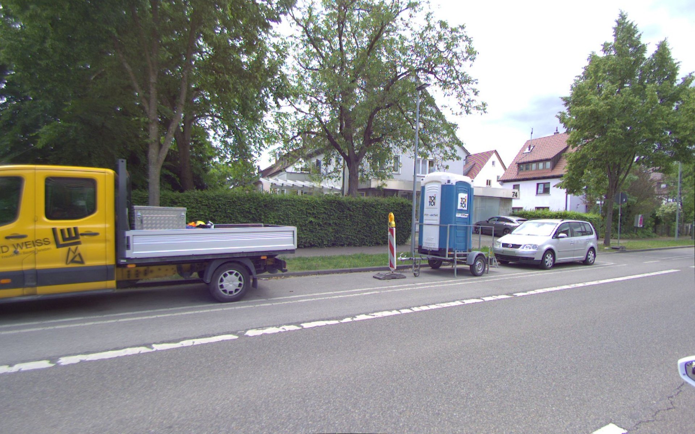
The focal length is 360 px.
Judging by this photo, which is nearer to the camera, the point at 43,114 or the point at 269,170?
the point at 43,114

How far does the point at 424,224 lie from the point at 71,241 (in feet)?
25.9

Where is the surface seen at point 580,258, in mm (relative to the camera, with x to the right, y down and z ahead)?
(8365, 1337, 12937)

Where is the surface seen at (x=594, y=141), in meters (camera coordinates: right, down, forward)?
(12.34, -3.78, 17.98)

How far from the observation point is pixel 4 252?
4834 mm

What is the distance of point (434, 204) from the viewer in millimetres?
9873

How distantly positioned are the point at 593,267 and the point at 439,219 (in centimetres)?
582

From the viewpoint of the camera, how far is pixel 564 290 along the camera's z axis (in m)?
7.70

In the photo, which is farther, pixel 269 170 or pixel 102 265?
pixel 269 170

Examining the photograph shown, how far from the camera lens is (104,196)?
17.8 feet

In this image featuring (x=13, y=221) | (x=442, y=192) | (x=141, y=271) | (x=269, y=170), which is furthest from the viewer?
(x=269, y=170)

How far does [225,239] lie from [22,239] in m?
2.68

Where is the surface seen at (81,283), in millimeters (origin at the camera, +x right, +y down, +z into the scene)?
(-3977, 906, 5283)

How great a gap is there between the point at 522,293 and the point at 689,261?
1120 centimetres

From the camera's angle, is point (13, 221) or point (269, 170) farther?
point (269, 170)

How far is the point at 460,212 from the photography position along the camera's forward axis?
993 cm

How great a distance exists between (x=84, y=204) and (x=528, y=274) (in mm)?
10054

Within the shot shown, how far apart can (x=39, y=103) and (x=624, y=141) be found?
80.8 feet

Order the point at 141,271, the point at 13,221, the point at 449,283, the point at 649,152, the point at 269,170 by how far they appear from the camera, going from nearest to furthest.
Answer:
1. the point at 13,221
2. the point at 141,271
3. the point at 449,283
4. the point at 649,152
5. the point at 269,170

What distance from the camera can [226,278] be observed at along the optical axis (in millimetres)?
6218

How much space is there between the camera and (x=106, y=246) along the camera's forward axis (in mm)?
5410

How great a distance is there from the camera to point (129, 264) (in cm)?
553

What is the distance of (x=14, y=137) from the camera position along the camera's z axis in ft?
32.2
